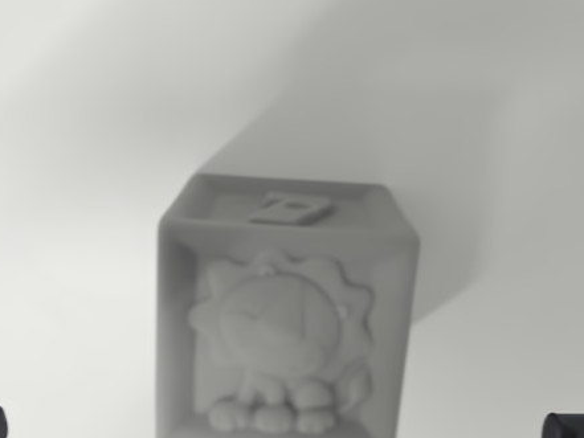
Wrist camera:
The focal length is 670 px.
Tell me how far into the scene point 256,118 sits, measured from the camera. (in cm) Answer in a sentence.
Point 256,118 sits 18.2 cm from the camera.
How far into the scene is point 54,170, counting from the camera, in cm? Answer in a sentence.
Measured from the camera, point 54,170 is 18.6 cm away.
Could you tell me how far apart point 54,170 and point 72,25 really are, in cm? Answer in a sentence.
From point 54,170 to point 72,25 it is 3.9 cm.
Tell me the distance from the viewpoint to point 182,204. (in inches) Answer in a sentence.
Point 182,204 lies at roughly 6.0 in from the camera.
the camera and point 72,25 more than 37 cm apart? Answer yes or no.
no
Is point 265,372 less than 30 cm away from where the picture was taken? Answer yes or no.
yes
